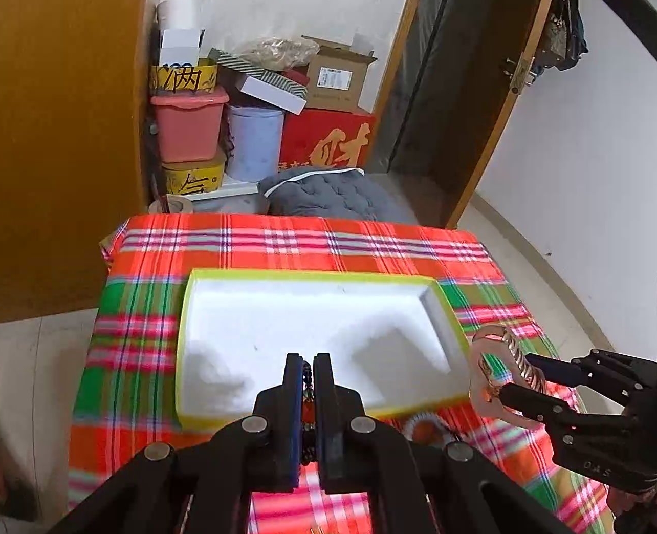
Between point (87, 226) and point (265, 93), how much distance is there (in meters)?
0.625

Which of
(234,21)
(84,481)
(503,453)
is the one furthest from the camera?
(234,21)

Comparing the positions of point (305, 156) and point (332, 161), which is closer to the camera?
point (305, 156)

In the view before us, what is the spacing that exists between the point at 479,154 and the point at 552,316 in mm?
949

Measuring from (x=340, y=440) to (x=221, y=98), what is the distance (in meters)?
0.920

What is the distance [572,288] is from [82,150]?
2.191 metres

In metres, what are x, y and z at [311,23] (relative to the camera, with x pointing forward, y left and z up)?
(0.925, 0.046, 0.920)

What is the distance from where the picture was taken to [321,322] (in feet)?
1.059

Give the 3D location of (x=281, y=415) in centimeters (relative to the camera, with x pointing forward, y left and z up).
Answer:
(7.7, 1.2, -4.0)

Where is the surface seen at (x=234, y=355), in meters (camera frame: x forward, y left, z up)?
(0.268, 0.085, -0.079)

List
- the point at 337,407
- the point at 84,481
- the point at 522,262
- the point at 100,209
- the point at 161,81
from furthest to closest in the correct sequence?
the point at 522,262
the point at 161,81
the point at 100,209
the point at 84,481
the point at 337,407

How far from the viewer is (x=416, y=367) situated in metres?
0.308

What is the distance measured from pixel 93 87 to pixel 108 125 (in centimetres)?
9.1

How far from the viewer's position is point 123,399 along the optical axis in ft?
0.674

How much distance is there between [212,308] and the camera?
0.299 meters

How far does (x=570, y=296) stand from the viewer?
4.707 feet

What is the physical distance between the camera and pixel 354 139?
1.215 metres

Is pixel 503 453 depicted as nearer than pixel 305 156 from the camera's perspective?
Yes

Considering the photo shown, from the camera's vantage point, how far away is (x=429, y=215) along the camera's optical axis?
5.699ft

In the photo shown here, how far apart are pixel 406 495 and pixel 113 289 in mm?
340

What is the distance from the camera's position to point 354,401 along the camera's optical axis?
0.085 metres

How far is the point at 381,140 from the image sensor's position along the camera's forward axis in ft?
5.902

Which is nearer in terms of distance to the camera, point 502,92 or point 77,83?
point 77,83
